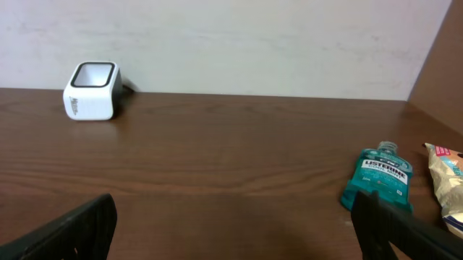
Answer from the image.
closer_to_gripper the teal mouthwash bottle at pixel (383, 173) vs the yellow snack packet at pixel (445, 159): The teal mouthwash bottle
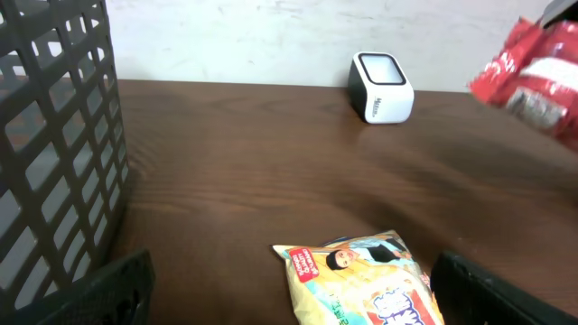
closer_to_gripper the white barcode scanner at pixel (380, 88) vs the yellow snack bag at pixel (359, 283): The yellow snack bag
